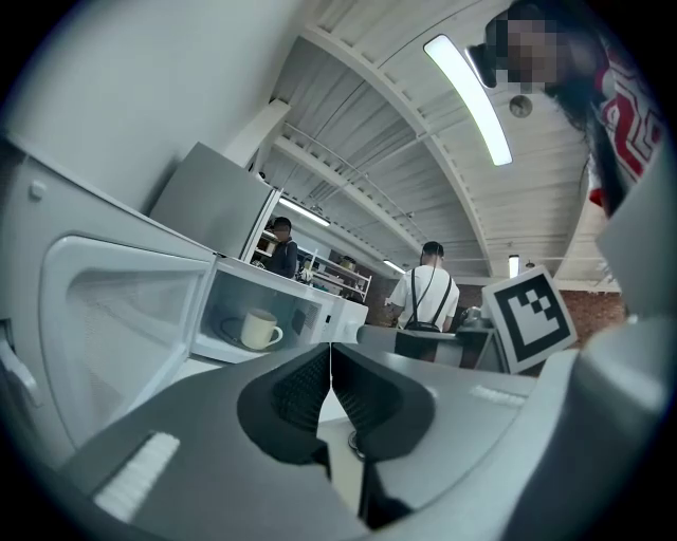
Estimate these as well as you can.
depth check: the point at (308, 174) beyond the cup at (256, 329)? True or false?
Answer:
true
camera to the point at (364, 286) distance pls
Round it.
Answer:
roughly 371 cm
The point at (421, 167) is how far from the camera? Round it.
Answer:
roughly 164 cm
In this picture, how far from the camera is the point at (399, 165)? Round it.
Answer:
roughly 174 cm
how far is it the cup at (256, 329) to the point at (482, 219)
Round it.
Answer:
roughly 308 cm
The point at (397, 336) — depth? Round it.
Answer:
roughly 11 cm
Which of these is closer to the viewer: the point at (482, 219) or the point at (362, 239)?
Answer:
the point at (482, 219)
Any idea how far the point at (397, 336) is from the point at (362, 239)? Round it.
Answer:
roughly 404 cm
